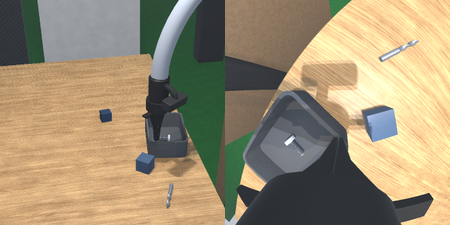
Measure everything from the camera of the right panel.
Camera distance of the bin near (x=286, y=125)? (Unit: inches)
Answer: 7.7
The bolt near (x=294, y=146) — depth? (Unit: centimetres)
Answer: 18.9
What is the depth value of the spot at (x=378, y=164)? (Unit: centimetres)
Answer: 20.5
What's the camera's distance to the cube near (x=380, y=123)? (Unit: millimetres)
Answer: 155
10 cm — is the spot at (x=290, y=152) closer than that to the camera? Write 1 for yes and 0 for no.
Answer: 0
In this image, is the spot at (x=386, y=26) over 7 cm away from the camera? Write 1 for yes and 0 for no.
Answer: 1
